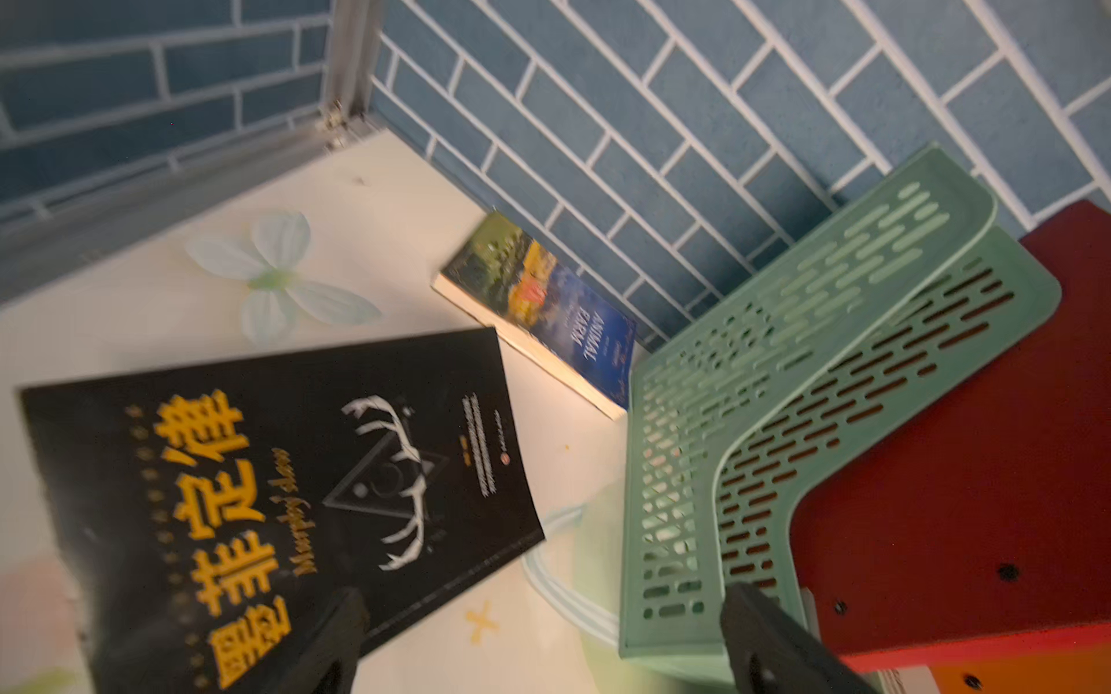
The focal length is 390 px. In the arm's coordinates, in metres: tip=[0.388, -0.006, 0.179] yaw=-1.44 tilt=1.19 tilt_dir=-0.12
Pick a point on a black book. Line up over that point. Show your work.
Black book: pixel (270, 481)
Spot straight below the gripper: (384, 642)
Offset right in the picture: about -0.073 m
Offset up in the picture: about 0.055 m
Picture right, in the arm's axes = (cos(yaw), sin(yaw)) = (cos(-1.44), sin(-1.44)) = (0.130, -0.991)
Picture up, in the arm's axes = (-sin(yaw), cos(yaw)) = (0.991, 0.130)
Move = offset right * picture right + offset up * picture up = -0.073 * (0.130, -0.991) + 0.055 * (0.991, 0.130) = (0.045, 0.079) m
New position = tip + move = (0.388, -0.006) + (0.045, 0.079) = (0.433, 0.073) m
Length of the move = sqrt(0.045^2 + 0.079^2) = 0.091 m
Lined up to begin with (within 0.02 m)? 0.091 >= 0.02, so no
